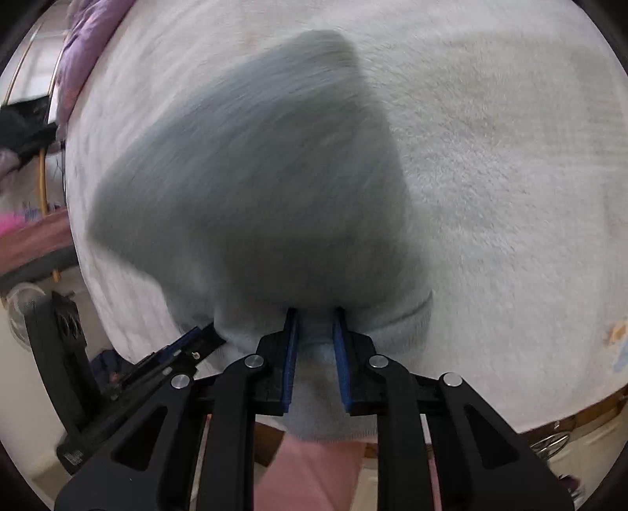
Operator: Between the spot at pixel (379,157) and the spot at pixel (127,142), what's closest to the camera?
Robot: the spot at pixel (379,157)
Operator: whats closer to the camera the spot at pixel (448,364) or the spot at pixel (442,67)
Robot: the spot at pixel (442,67)
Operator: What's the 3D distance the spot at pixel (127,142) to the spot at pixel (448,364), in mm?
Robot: approximately 477 millimetres
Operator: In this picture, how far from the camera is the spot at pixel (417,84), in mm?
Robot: approximately 109 millimetres
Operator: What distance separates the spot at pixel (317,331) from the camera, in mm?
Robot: approximately 129 millimetres
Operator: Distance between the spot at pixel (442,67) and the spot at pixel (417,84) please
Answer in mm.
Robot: approximately 22 millimetres
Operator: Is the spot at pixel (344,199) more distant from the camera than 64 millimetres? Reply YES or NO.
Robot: YES
